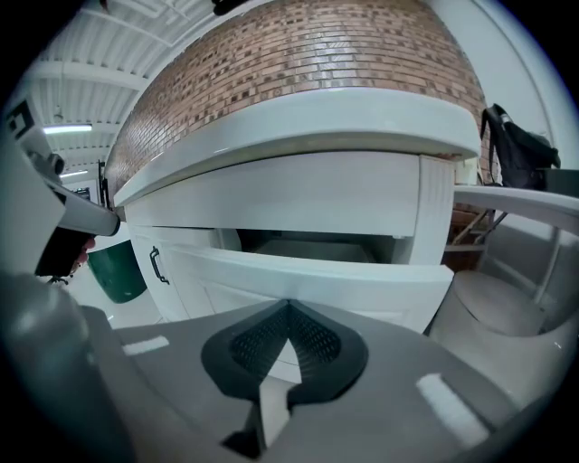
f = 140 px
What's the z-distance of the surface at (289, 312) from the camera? 4.0 in
